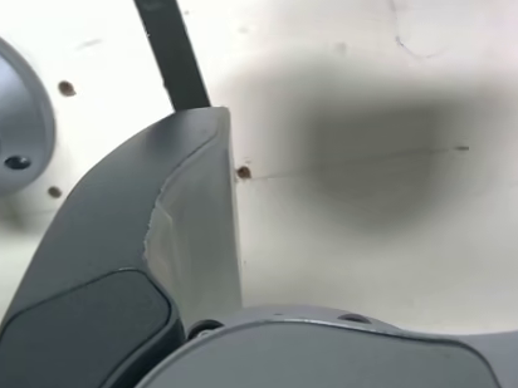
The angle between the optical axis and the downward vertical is 35 degrees.
